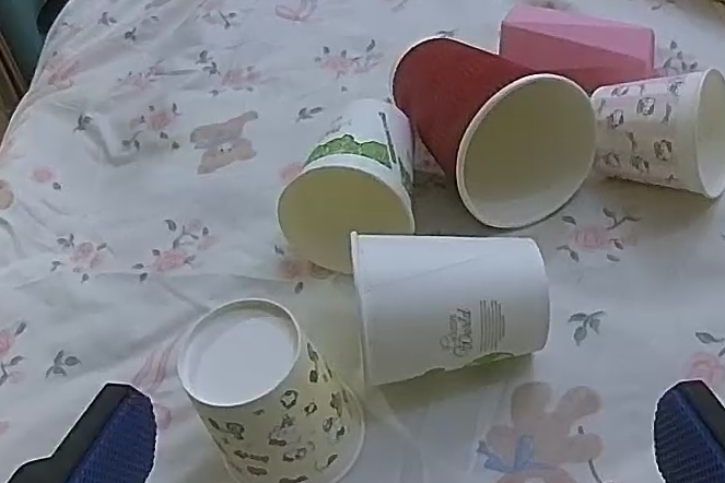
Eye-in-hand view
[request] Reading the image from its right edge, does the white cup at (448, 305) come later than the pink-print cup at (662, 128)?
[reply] Yes
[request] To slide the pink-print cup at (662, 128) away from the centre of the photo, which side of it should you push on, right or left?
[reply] Left
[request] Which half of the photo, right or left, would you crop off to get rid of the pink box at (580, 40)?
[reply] Right
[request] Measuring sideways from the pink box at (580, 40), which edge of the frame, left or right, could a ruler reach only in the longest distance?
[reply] Left
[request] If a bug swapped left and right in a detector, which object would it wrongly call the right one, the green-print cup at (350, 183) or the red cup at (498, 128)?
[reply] The green-print cup
